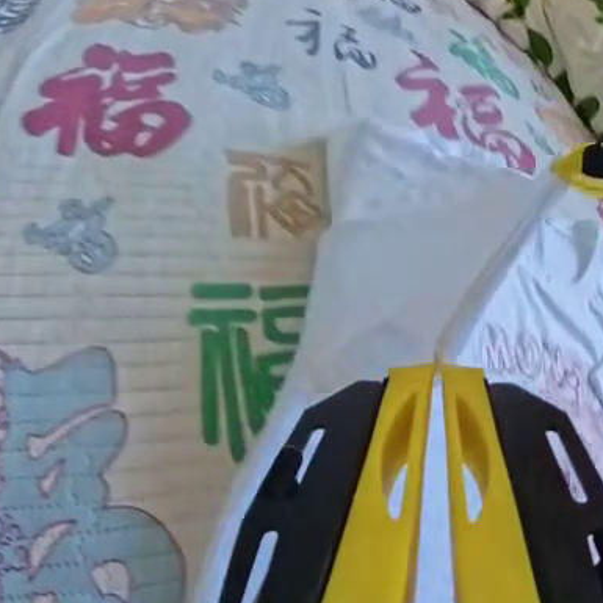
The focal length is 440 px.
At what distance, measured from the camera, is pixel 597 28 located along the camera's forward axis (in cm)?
73.0

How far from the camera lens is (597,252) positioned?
17.99 inches

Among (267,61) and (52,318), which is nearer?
(52,318)

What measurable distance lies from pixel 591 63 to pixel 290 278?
89.0 centimetres

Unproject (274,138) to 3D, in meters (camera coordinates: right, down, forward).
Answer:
(-0.027, -0.135, 0.365)

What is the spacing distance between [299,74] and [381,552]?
0.452 metres

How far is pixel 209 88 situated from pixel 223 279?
0.639 feet

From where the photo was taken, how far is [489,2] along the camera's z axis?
0.819 m

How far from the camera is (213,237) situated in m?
0.298

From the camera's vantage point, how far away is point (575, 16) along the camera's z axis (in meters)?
0.761

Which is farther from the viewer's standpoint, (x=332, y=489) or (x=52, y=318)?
(x=52, y=318)

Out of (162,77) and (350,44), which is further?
(350,44)

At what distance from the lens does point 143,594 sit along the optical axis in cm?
18.2

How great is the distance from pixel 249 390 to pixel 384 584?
196 mm

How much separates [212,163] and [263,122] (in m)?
0.072

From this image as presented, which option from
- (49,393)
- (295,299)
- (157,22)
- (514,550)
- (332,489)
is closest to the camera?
(514,550)

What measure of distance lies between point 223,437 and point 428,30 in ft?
2.236

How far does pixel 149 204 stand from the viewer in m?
0.294

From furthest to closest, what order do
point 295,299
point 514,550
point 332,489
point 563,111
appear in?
point 563,111 > point 295,299 > point 332,489 > point 514,550

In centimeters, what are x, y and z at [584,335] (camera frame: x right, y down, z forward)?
(28.8, 3.0, 38.5)

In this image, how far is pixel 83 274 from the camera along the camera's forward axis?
25.6 cm

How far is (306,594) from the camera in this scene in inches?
2.45

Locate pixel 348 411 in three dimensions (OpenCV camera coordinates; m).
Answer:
(0.011, 0.026, 0.103)
